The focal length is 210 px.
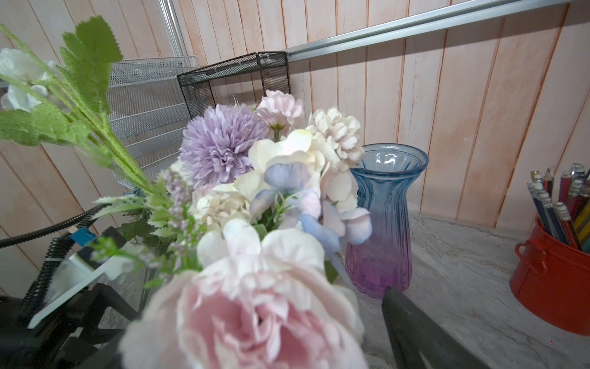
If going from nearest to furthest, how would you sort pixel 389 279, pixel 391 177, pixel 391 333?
pixel 391 333 → pixel 391 177 → pixel 389 279

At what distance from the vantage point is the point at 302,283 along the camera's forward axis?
0.224ft

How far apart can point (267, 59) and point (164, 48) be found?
0.48m

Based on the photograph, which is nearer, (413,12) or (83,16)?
(413,12)

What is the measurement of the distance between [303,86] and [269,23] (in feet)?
0.59

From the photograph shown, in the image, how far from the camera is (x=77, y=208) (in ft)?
1.96

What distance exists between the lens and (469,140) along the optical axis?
1.376 ft

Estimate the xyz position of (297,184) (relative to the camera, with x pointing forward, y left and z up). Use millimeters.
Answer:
(111, -9, -2)

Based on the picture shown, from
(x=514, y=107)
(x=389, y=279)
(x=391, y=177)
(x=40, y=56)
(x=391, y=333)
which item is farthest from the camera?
(x=40, y=56)

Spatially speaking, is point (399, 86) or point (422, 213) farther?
point (422, 213)

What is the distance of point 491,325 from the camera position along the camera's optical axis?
284 millimetres

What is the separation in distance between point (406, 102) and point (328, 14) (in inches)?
10.21

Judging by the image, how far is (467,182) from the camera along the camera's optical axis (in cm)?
44.7

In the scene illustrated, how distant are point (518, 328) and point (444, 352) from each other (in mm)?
376

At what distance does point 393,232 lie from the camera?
289mm

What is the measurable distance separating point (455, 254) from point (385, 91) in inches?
13.55

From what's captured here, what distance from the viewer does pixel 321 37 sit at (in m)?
0.50

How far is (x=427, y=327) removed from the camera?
6.9 cm

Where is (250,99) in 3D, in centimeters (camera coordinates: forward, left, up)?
(69.5, 10.1, 25.7)

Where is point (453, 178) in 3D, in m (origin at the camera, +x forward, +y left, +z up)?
(0.459, -0.387, 0.005)

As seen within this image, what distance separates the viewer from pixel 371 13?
430 mm

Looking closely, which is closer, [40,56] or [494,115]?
[494,115]

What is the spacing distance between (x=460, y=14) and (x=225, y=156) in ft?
1.48
